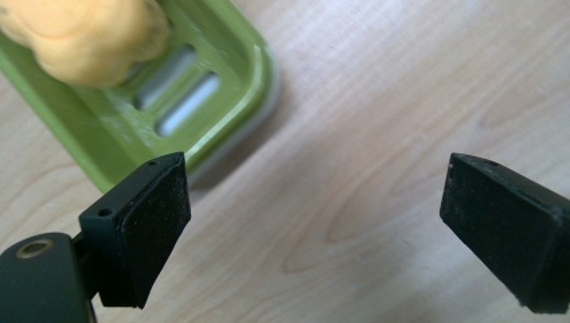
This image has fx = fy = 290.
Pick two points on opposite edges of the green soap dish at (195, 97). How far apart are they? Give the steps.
True span: about 9.9 cm
Edges: (43, 120), (274, 69)
Span in pixels = sqrt((274 - 43)^2 + (120 - 69)^2) = 237 px
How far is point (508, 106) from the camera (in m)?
0.13
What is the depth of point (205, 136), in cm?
11.7
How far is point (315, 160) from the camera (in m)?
0.15
